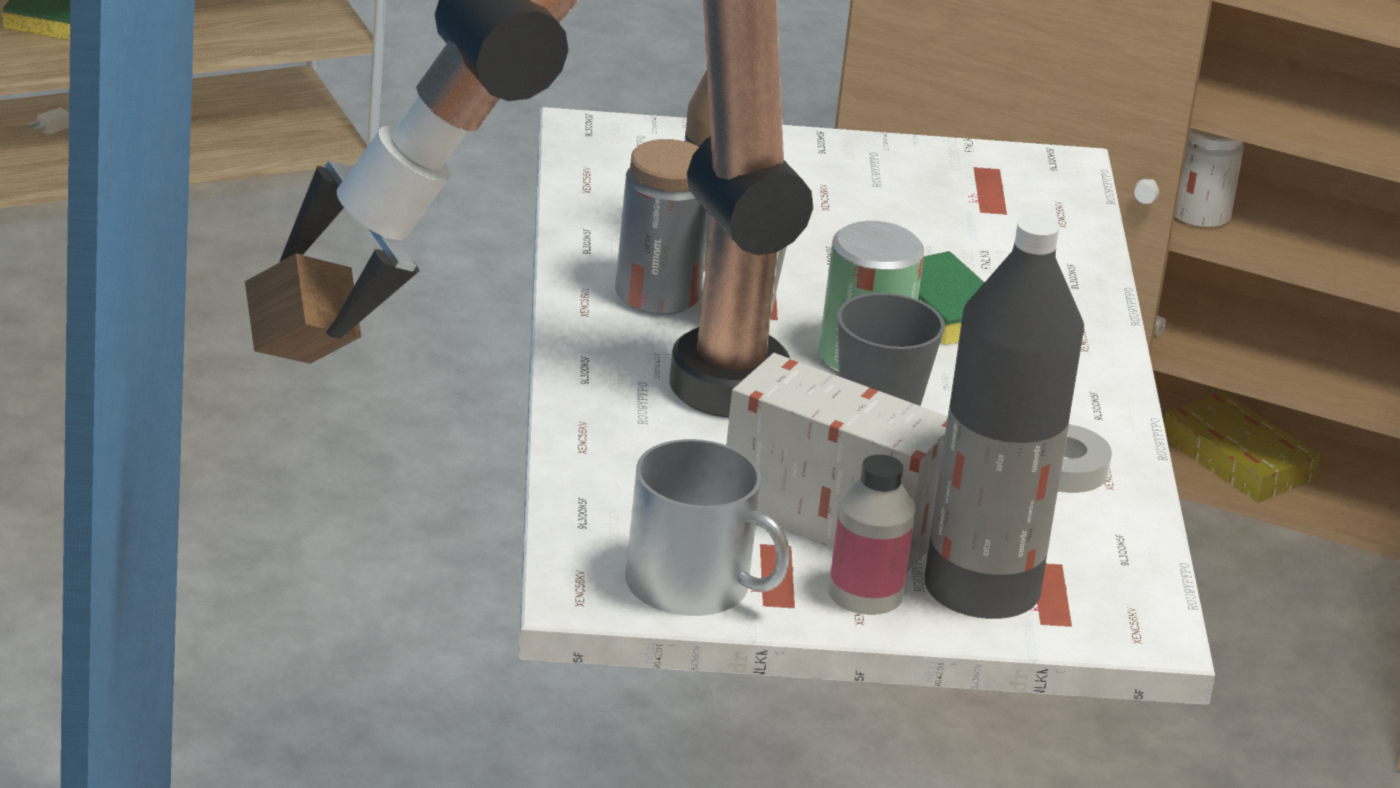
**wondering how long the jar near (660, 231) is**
Physically, the jar near (660, 231) is about 0.5 feet in length.

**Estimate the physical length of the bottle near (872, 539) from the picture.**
From one end to the other, the bottle near (872, 539) is roughly 0.4 feet.

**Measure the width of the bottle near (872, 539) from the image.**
A grasp on the bottle near (872, 539) requires a jaw opening of about 0.2 feet.

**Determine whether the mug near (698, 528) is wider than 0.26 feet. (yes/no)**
Yes

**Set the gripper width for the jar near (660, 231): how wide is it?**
The jar near (660, 231) measures 0.2 feet across.

